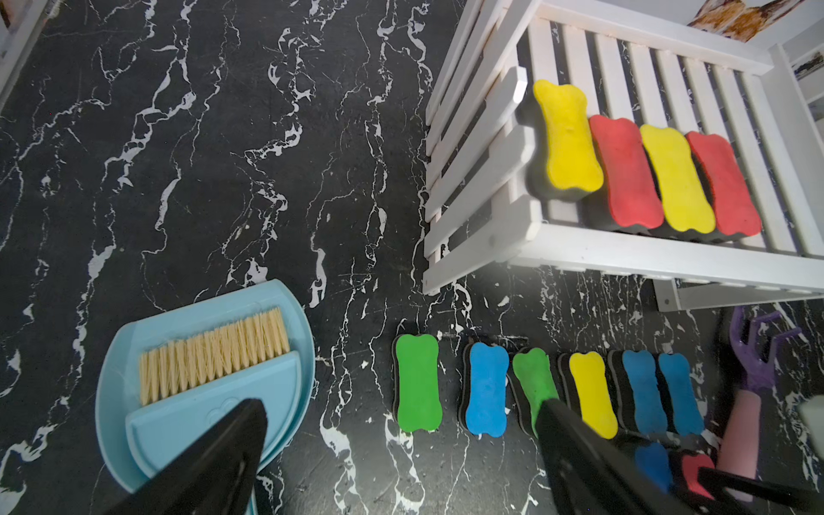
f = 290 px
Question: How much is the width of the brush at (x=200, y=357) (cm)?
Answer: 3.7 cm.

